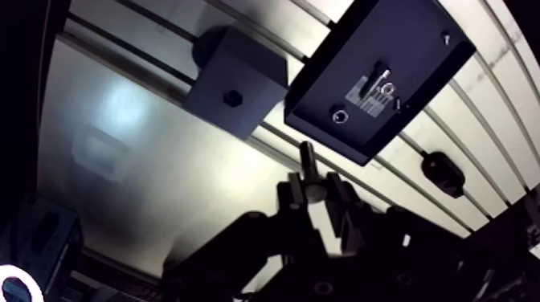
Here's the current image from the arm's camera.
If you nudge a selection box from the blue-grey square block near [253, 67] to the small silvery pin near [381, 79] on this image using arrow keys, do you press left or right?
Right
Were the blue-grey square block near [253, 67] swapped with the small silvery pin near [381, 79], would the blue-grey square block near [253, 67] move toward the left side of the frame?
No
